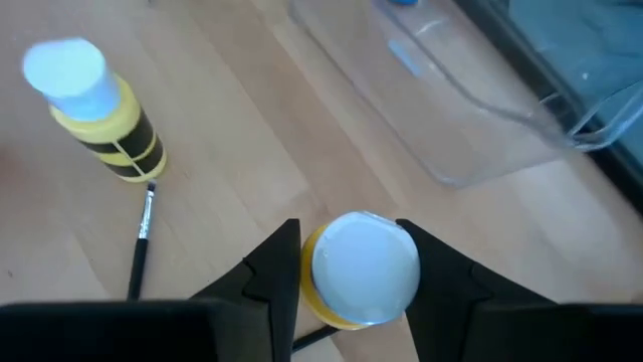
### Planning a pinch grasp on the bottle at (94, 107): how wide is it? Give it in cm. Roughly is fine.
about 3 centimeters

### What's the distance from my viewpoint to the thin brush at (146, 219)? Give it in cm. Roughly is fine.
about 20 centimeters

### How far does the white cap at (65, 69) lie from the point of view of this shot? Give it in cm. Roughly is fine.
about 12 centimeters

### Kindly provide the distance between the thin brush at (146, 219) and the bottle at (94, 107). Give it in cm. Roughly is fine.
about 9 centimeters

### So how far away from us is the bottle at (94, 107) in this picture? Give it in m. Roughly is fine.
about 0.13 meters

